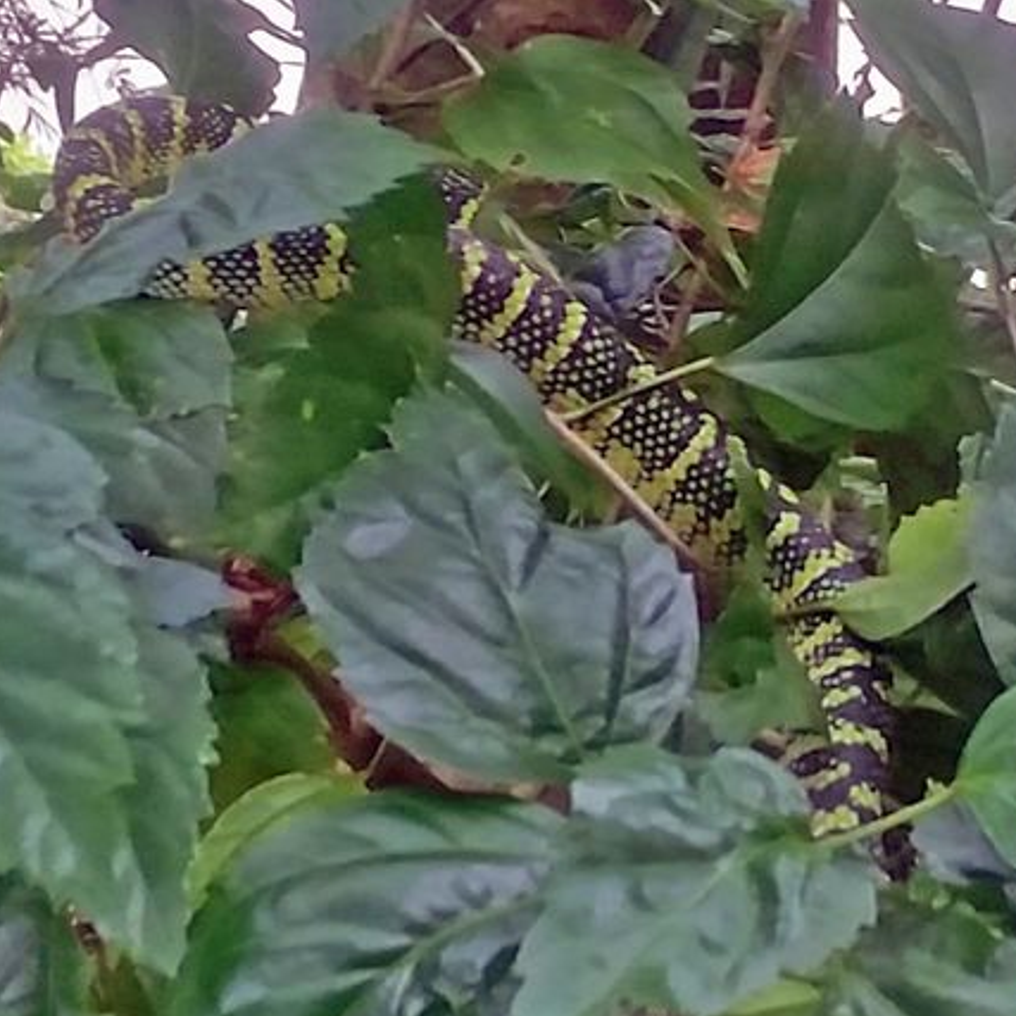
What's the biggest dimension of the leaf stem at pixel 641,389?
2.1 in

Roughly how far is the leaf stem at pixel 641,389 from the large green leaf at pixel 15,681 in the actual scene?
11.2 in

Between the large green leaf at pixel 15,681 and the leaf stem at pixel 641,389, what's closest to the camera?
the large green leaf

